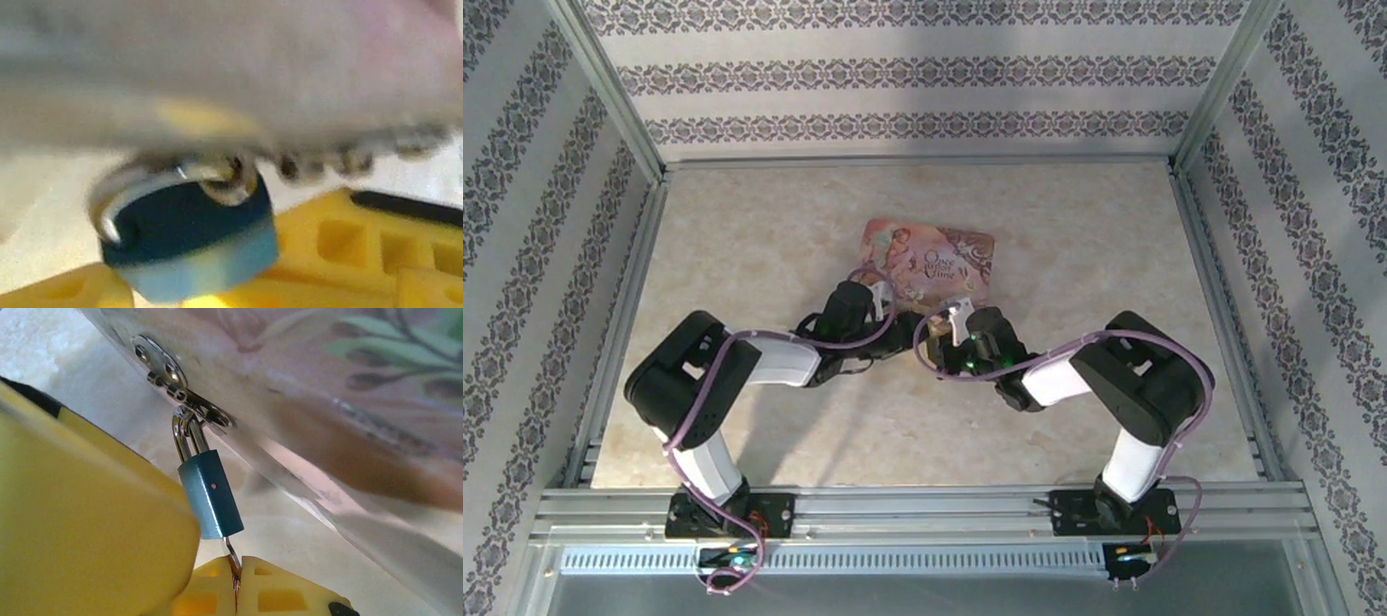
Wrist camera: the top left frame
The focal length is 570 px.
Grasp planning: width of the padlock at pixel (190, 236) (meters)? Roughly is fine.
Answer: 0.03 meters.
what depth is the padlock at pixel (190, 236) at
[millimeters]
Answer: 85 millimeters.
